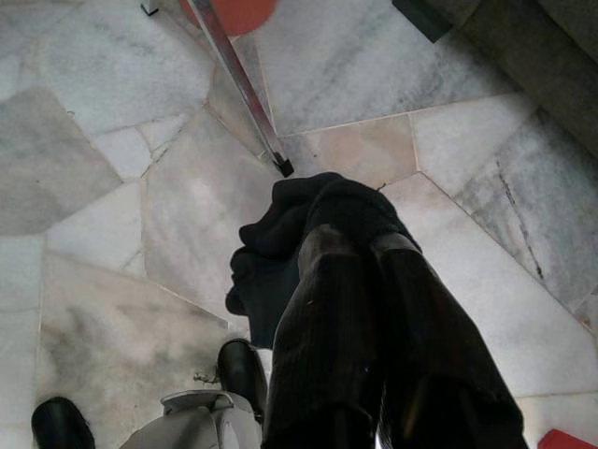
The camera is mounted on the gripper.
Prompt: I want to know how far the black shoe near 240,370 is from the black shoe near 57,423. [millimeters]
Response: 295

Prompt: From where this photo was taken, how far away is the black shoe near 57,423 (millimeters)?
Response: 591

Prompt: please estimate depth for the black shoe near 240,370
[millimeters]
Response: 612

